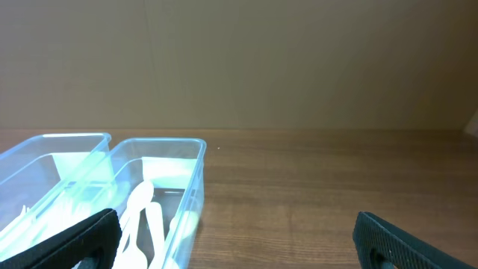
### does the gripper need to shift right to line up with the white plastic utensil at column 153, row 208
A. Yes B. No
B

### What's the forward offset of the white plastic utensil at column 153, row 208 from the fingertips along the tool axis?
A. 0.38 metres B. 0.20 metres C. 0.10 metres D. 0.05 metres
B

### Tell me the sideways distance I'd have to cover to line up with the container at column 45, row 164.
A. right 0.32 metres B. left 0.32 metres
B

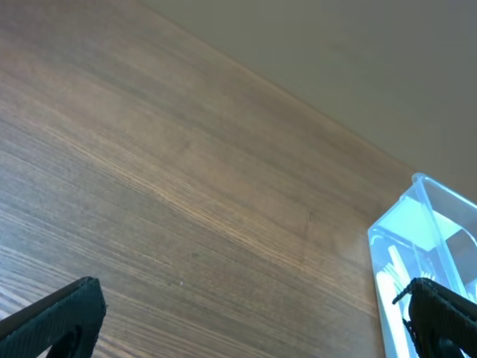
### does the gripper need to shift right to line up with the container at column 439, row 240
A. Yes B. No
A

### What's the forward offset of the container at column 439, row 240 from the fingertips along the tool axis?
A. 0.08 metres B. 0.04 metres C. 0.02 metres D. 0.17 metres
D

